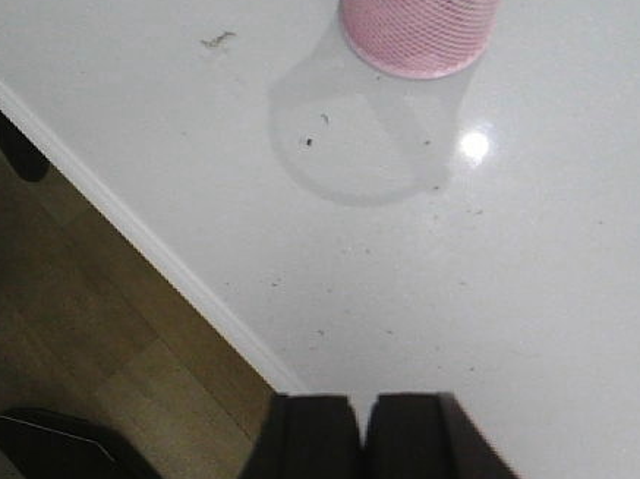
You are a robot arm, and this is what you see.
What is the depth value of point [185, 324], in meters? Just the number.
1.130
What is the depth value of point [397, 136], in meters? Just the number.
0.354
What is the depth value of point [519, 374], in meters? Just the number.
0.307
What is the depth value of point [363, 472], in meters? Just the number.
0.102
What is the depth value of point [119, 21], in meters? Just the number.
0.379
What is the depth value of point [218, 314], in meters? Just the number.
0.318
